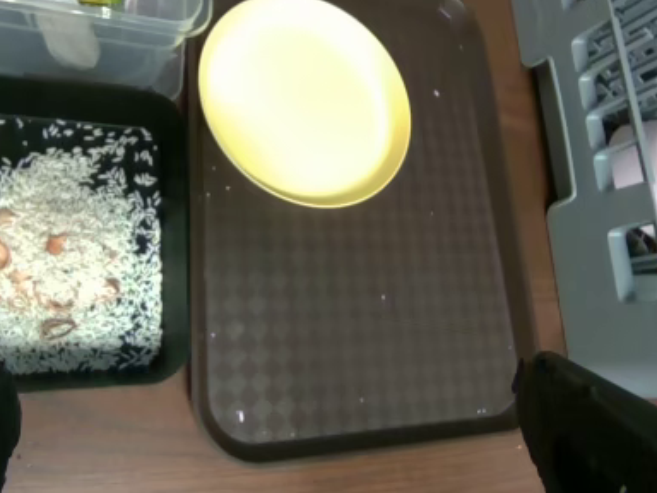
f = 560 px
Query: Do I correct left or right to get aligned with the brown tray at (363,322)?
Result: right
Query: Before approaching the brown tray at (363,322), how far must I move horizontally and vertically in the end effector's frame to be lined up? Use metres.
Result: right 0.077, down 0.206
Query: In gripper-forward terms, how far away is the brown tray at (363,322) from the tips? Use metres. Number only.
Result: 0.265
